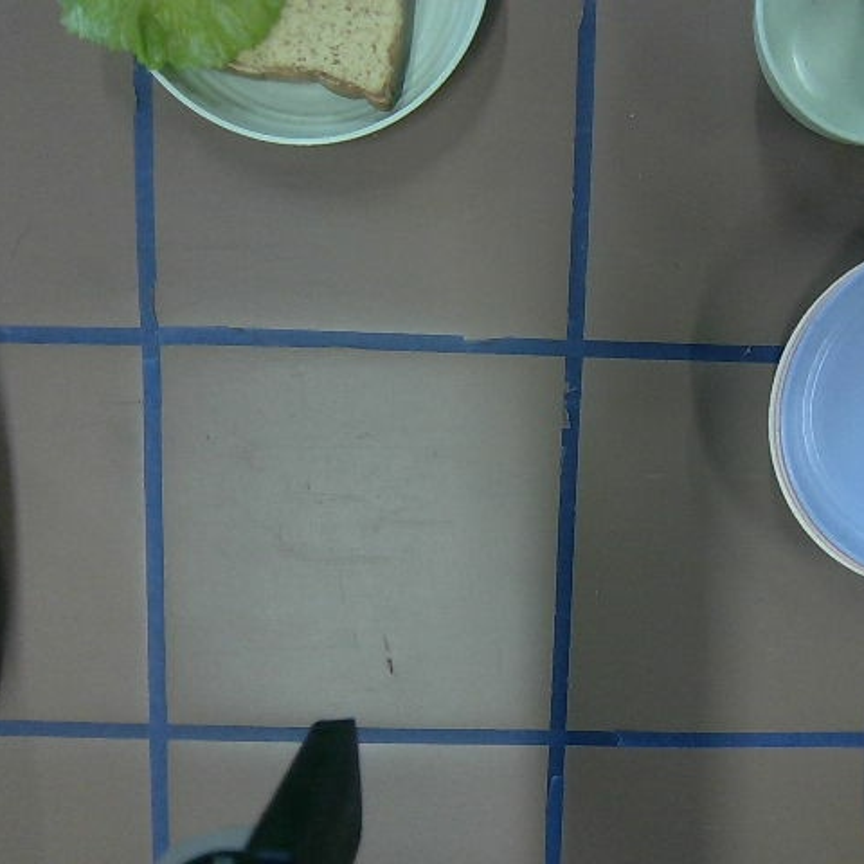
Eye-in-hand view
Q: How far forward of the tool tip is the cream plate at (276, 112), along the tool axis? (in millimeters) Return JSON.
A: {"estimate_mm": 316}
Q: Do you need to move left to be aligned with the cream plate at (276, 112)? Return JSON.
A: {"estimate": true}
